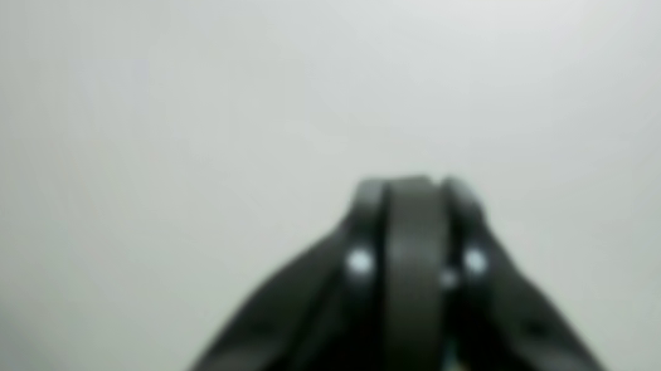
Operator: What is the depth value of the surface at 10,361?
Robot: The surface at 10,361 sits 21 cm from the camera.
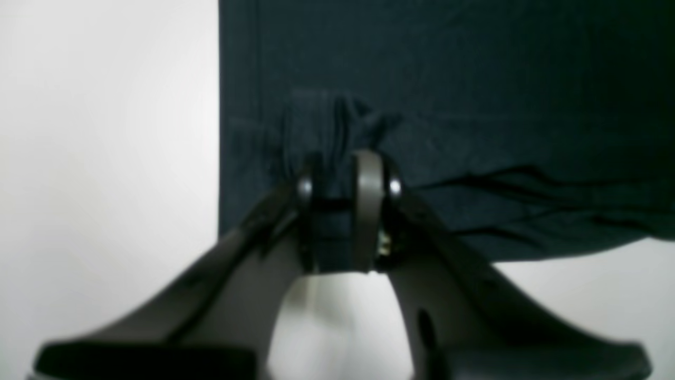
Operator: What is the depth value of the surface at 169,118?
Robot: The surface at 169,118 sits 18 cm from the camera.
